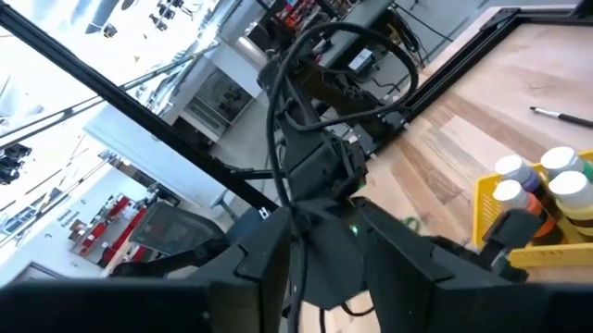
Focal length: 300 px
Q1. For alignment with the basket at (569, 254), how should the TCP move sideways and vertically in the tool frame?
A1. 258 mm right, 128 mm down

Q2. Robot self-check: advance 300 mm in gripper direction; still short of the basket at (569, 254)? Return a boolean.
A2. False

